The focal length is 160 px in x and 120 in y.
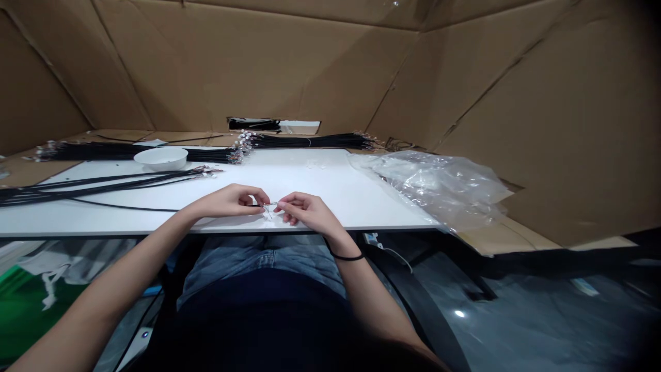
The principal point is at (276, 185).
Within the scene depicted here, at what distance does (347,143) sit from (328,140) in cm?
7.6

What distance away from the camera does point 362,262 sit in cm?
24.6

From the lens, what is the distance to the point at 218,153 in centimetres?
48.7

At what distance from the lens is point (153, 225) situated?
277 mm

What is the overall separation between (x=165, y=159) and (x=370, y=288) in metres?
0.521

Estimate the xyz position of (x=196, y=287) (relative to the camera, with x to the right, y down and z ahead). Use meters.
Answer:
(-0.162, 0.275, 0.332)

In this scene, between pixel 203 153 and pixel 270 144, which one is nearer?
pixel 203 153

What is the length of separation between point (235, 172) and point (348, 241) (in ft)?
1.103

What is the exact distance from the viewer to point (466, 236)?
0.973 ft

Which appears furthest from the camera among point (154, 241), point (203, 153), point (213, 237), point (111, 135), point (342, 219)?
point (111, 135)

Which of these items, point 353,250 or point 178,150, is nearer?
point 353,250

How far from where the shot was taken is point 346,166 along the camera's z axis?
515 millimetres

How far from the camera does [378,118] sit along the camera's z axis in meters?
0.698

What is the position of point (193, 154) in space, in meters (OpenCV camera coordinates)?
(-0.240, -0.118, 0.477)

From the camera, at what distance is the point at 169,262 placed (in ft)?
1.644

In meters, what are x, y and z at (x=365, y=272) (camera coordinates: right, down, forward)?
(0.133, 0.171, 0.241)

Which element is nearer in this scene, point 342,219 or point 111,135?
point 342,219

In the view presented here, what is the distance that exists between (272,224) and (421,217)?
0.999ft

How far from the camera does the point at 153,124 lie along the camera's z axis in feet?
2.118

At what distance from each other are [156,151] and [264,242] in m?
0.420

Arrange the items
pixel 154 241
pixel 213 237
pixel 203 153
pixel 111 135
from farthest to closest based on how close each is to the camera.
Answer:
pixel 111 135, pixel 203 153, pixel 213 237, pixel 154 241

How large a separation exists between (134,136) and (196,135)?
0.674 ft

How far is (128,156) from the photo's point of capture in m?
0.469
